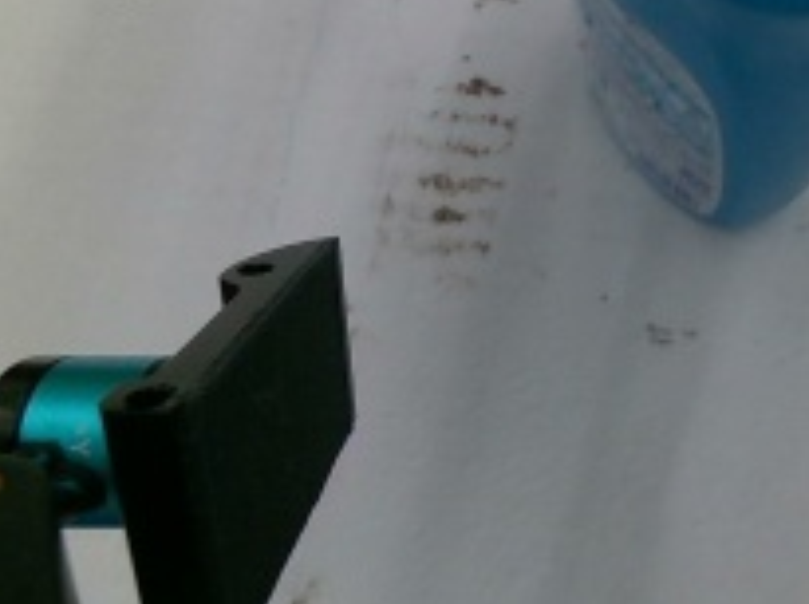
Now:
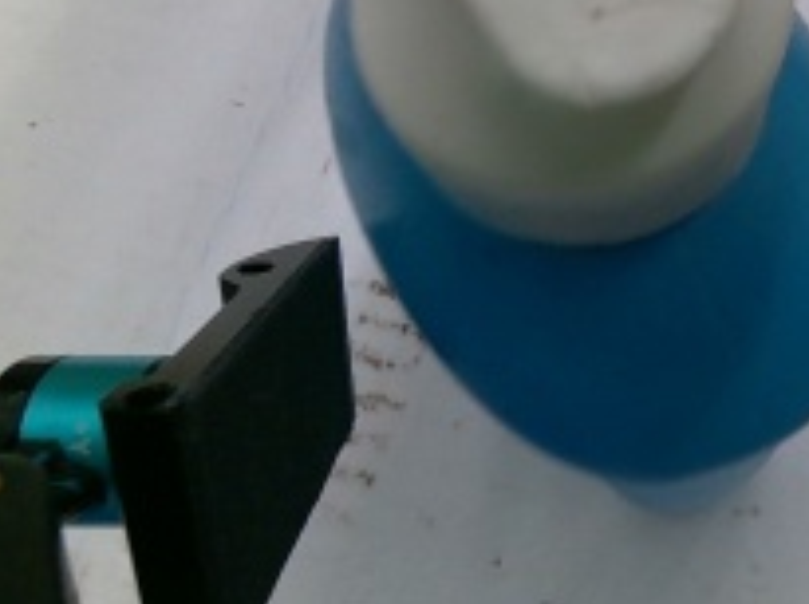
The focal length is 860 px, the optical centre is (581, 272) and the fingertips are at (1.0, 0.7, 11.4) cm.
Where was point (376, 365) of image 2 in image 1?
[474, 153]
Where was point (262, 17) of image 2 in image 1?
out of view
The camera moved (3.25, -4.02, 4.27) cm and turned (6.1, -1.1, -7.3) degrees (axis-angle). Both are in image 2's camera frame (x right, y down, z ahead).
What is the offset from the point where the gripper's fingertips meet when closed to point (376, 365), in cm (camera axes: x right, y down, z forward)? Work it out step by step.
In image 1: (474, 153)
Lens distortion: small
Corrected for the turn = (474, 153) rotated by (-6.1, 1.1, 7.3) degrees = (502, 234)
Parallax in y = 234 - 365 = -131 px
Pixels from centre = 234 - 272 = -38 px
Depth = (focal length * move down - pixels from centre * move ahead) / parallax = (860 * (-4.02) - (-38) * 4.27) / (-131) = (-3457.2 - (-162.26)) / (-131) = -3294.94 / (-131) = 25.2 cm
Right of the camera = (x - centre x) * depth / focal length = (376 - 581) * 25.2 / 860 = -6.0 cm
Down from the camera = (y - centre y) * depth / focal length = (365 - 272) * 25.2 / 860 = 2.7 cm
Offset = (right, down, depth) - fingertips = (-6.0, 2.7, 25.2) - (1.0, 0.7, 11.4) = (-7.0, 2.0, 13.8) cm
Would closing now pinch that exact spot? no
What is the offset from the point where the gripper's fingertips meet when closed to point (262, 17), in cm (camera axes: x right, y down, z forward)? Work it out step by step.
In image 1: out of view, so can't triangulate
Estimated depth ~ 28.6 cm
Right of the camera = (x - centre x) * depth / focal length = (262 - 581) * 28.6 / 860 = -10.6 cm
Down from the camera = (y - centre y) * depth / focal length = (17 - 272) * 28.6 / 860 = -8.5 cm
Offset = (right, down, depth) - fingertips = (-10.6, -8.5, 28.6) - (1.0, 0.7, 11.4) = (-11.6, -9.2, 17.2) cm
Would closing now pinch that exact spot? no
